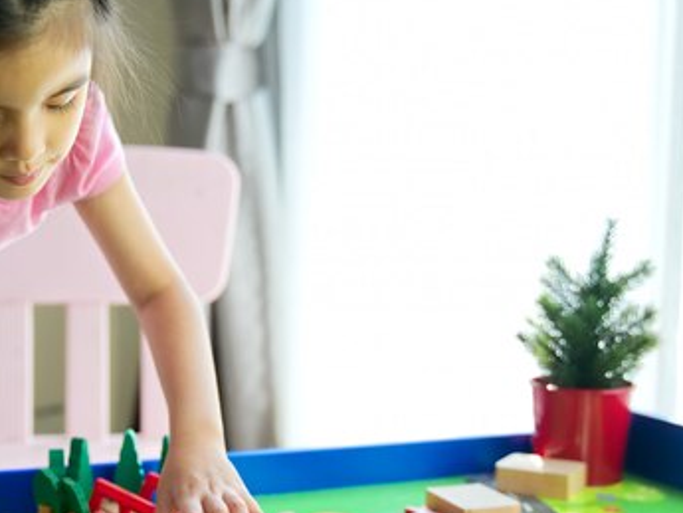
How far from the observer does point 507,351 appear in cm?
155

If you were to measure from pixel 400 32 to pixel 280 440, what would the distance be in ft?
2.50

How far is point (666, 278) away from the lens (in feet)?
4.25

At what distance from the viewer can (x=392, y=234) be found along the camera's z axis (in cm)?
176

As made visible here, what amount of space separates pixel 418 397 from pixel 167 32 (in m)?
0.92

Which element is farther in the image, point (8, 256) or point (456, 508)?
point (8, 256)

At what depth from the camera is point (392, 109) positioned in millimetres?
1758

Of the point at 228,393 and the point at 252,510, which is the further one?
the point at 228,393

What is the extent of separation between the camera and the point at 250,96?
2.10 meters

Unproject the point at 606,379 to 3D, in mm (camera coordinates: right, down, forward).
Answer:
(229, 107, 1048)

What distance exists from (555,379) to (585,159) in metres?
0.43

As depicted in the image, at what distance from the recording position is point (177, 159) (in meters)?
1.62

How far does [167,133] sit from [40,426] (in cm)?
62

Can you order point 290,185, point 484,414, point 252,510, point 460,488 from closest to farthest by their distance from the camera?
point 252,510 < point 460,488 < point 484,414 < point 290,185

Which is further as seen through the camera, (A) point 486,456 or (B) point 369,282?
(B) point 369,282

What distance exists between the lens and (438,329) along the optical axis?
168 cm

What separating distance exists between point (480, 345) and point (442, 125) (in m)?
0.31

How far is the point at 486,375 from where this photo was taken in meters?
1.59

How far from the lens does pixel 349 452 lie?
0.99 m

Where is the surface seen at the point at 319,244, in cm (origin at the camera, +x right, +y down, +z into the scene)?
(-4, -2, 196)

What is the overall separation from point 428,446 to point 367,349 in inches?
32.0

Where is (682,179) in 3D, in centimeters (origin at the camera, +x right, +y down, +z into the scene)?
(35, -8, 127)

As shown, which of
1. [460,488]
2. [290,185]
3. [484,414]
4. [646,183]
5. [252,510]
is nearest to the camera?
[252,510]
